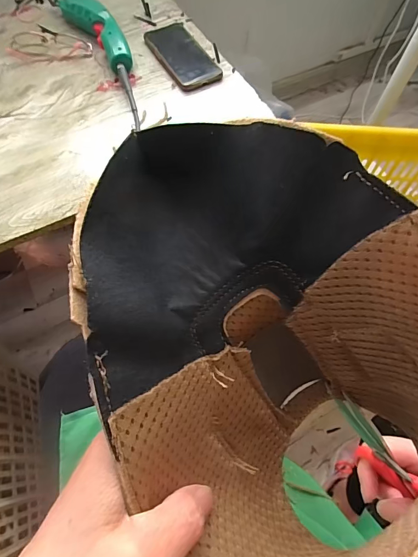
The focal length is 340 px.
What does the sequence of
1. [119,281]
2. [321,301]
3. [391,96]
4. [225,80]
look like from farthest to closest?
1. [391,96]
2. [225,80]
3. [321,301]
4. [119,281]

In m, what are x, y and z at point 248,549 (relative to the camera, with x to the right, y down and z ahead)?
(0.020, 0.133, 0.169)

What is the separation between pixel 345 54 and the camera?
141.3 centimetres

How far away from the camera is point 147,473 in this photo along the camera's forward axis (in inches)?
5.66

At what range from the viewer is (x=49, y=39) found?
60.8 cm

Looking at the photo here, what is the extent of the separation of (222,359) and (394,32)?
1.479 m

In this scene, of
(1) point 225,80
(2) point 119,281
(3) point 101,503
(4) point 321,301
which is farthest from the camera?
(1) point 225,80

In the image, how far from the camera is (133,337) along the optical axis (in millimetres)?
155

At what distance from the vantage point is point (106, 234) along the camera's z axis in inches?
6.62

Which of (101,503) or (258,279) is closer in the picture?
(101,503)

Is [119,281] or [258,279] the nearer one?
[119,281]

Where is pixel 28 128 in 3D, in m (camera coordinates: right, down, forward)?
(-0.275, -0.229, 0.524)

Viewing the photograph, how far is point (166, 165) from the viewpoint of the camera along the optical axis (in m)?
0.203

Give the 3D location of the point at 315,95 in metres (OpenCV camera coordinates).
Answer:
(0.447, -0.769, 1.444)

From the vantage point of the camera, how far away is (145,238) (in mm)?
190

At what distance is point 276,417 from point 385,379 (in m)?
0.067

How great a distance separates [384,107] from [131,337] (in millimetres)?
938

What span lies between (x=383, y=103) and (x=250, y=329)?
878mm

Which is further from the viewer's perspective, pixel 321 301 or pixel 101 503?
pixel 321 301

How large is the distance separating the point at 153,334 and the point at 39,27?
2.436 ft

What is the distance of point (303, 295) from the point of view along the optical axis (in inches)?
7.34

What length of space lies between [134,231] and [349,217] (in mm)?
109

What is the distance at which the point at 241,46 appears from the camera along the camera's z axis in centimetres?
110.9
